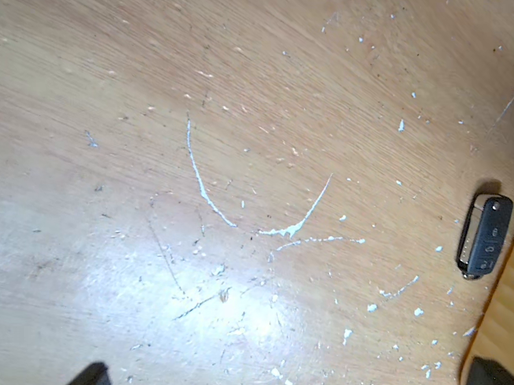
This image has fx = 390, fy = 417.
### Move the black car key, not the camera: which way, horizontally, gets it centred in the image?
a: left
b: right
a

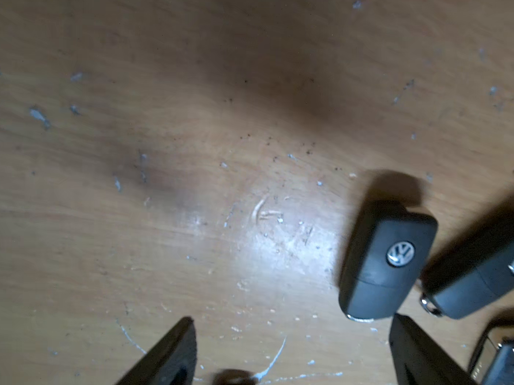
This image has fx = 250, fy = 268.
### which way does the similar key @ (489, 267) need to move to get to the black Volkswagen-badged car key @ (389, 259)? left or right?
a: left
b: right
a

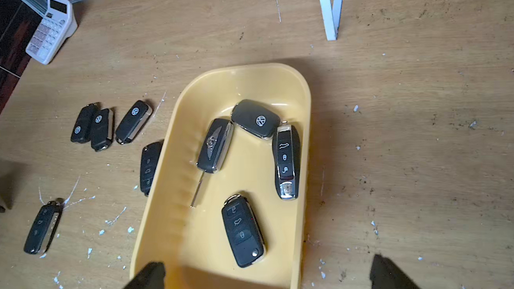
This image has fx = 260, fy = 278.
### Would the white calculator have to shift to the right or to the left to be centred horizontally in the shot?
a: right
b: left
a

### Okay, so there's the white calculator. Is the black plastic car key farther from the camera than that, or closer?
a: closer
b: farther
a

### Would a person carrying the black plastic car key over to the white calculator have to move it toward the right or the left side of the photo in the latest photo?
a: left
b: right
a

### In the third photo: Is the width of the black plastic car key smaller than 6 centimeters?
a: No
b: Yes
b

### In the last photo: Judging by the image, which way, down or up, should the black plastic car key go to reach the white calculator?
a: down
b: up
b

